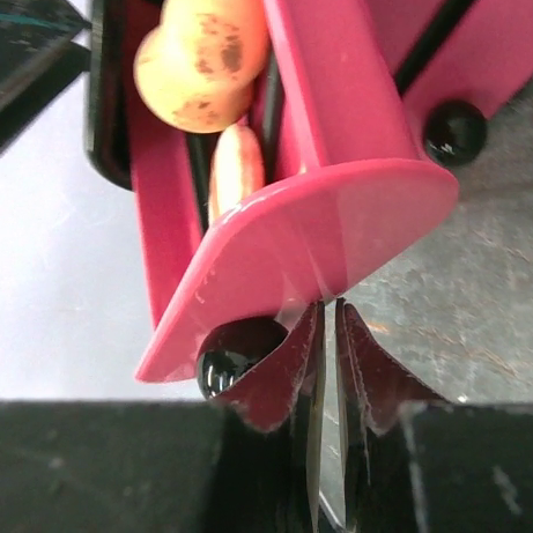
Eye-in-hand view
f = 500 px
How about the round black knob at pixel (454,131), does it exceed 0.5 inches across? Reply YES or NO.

YES

